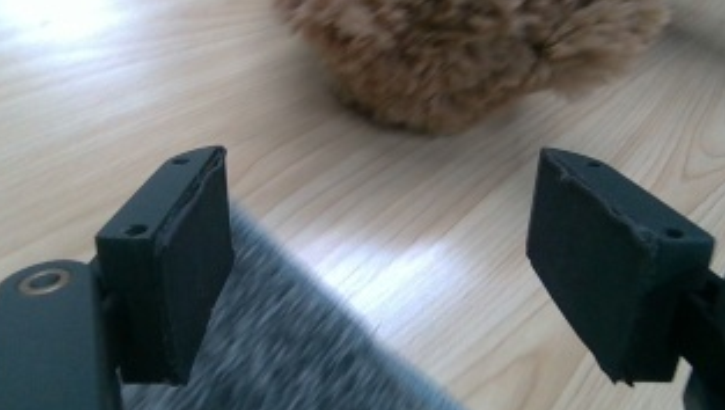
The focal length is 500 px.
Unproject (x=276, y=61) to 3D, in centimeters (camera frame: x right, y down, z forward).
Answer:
(-4.4, -7.3, 25.4)

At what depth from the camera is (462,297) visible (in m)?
0.188

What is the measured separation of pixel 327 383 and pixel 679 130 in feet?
0.777

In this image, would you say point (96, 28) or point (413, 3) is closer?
point (413, 3)

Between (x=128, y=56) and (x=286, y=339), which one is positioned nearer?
(x=286, y=339)

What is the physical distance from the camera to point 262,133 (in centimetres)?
22.2

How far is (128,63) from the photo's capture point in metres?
0.234

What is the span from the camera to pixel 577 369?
7.03 inches

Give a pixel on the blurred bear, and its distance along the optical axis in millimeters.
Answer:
(459, 17), 194 millimeters

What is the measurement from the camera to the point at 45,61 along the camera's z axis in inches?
8.88

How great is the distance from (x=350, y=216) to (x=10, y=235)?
12.2 centimetres

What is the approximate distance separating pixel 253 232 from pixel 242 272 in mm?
17

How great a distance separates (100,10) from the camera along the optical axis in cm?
25.5

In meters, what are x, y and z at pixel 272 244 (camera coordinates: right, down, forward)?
(-0.034, 0.014, 0.186)

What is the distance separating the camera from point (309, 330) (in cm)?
16.9

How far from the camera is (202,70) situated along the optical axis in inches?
9.46

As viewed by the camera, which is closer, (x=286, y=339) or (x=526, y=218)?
(x=286, y=339)

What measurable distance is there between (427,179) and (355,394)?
0.099m

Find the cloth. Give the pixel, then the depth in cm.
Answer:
[299, 387], 15.7 cm
